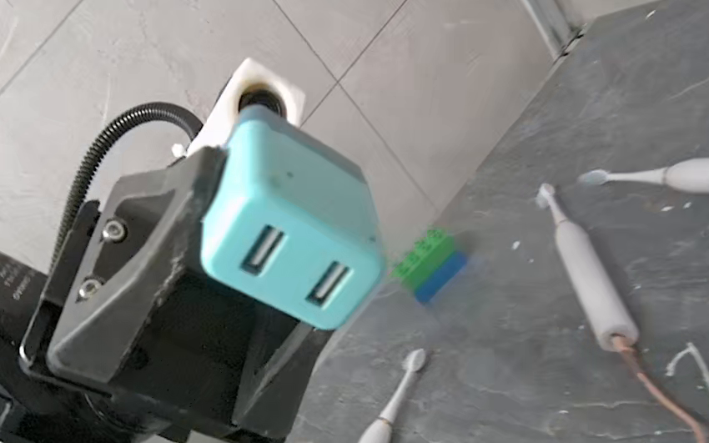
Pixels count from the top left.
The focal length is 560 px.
If I drew a straight line from the surface at <264, 18> to the surface at <7, 208>, how long would it be (centimeters)?
34.0
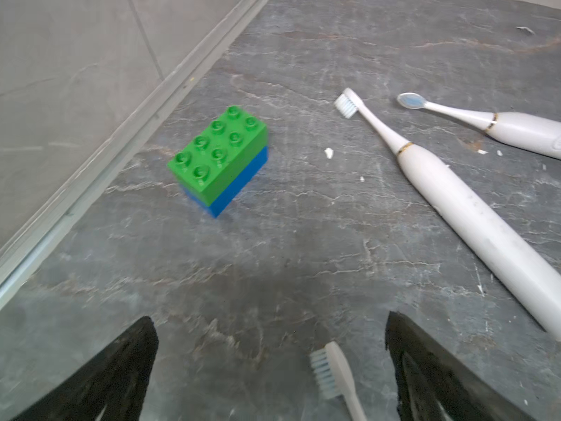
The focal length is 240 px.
If I drew a straight line from the surface at <100, 208> to the surface at <124, 368>, how long would it be (centimeters)?
13.8
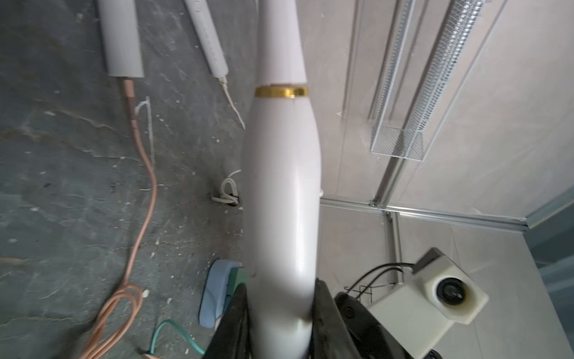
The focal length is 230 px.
If I drew a straight line from the surface at <309, 309> to the surface at <325, 267>, how long would it be (centimeters)?
89.0
